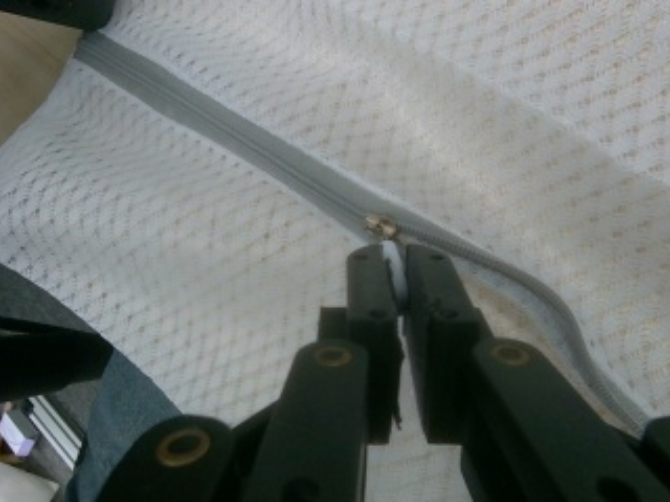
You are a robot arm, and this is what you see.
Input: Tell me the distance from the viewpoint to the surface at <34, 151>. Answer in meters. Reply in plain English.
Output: In this image, the depth of the surface at <34, 151> is roughly 0.194 m.
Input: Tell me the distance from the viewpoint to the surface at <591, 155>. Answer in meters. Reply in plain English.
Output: In this image, the depth of the surface at <591, 155> is roughly 0.125 m.
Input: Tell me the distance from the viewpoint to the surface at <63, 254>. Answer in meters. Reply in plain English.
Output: In this image, the depth of the surface at <63, 254> is roughly 0.186 m.
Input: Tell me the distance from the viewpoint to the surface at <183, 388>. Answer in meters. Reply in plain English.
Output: In this image, the depth of the surface at <183, 388> is roughly 0.168 m.
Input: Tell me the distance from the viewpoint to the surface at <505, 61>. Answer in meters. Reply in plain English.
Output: In this image, the depth of the surface at <505, 61> is roughly 0.133 m.
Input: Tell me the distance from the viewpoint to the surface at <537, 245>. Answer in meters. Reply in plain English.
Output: In this image, the depth of the surface at <537, 245> is roughly 0.129 m.
